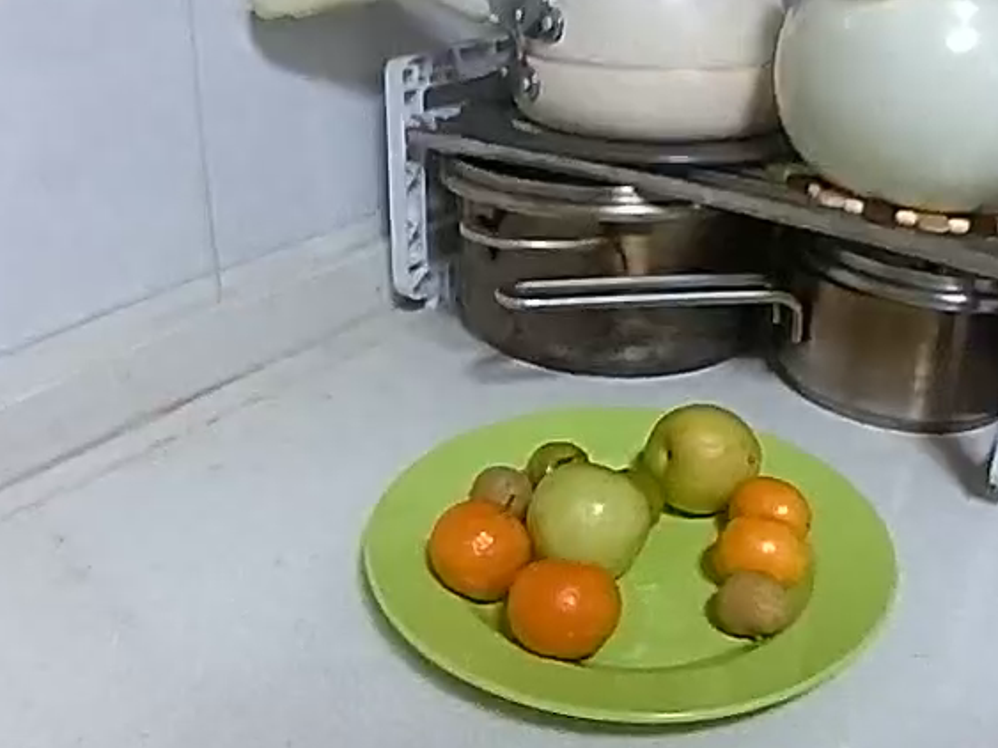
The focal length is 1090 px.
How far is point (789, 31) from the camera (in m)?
0.485
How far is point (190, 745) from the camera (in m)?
0.372
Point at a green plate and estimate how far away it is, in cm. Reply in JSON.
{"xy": [670, 667], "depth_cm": 39.7}
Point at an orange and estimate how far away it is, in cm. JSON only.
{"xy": [562, 603], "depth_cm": 38.8}
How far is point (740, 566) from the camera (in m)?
0.427
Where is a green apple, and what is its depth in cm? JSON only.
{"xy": [591, 514], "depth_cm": 42.5}
